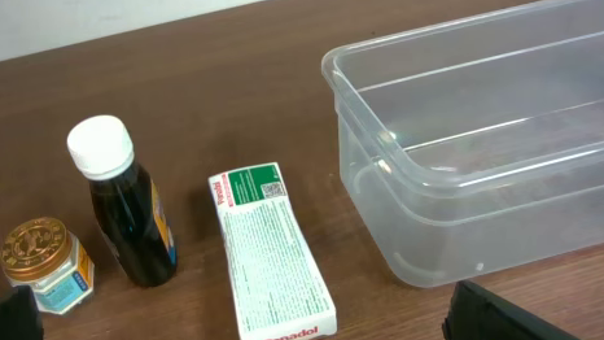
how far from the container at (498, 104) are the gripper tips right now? 311mm.
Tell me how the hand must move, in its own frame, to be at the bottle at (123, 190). 64mm left / 40mm down / 120mm forward.
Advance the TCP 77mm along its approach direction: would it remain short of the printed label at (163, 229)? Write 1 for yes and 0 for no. 1
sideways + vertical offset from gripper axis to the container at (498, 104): 195mm right / 33mm down.
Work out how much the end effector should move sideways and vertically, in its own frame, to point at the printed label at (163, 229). 50mm left / 80mm down.
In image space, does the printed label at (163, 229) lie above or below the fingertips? Above.
